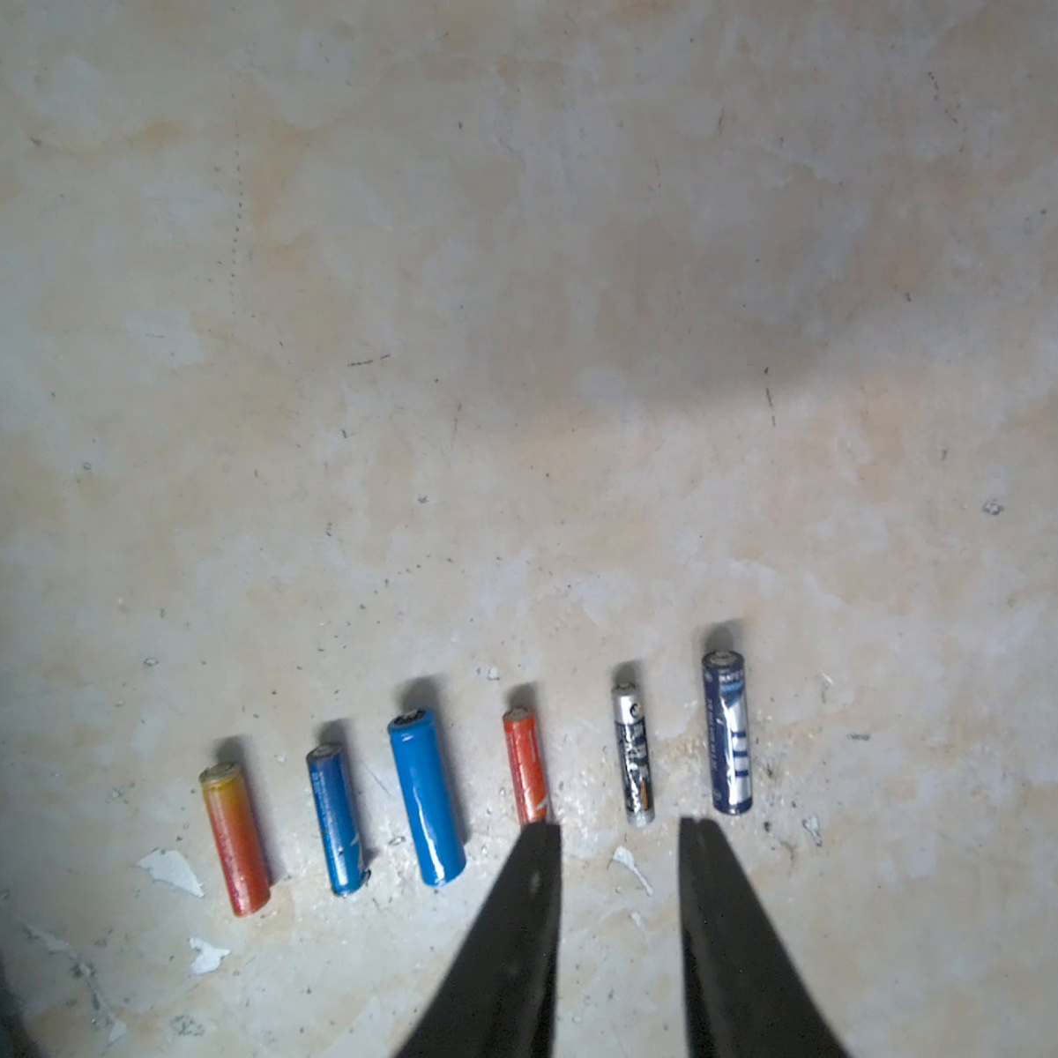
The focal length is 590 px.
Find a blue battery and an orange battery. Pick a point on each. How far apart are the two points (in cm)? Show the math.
Blue battery: pixel (415, 747), depth ≈ 17.7 cm
Orange battery: pixel (221, 780), depth ≈ 17.5 cm
Gap in the image plane ≈ 5.8 cm
Depth gap = 17.7 - 17.5 = 0.2 cm
Distance = sqrt(gap in the image plane^2 + depth gap^2) = sqrt(5.8^2 + 0.2^2) = 5.8 cm
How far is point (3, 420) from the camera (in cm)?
16.8
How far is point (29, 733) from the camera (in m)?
0.177
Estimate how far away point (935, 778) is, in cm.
21.2
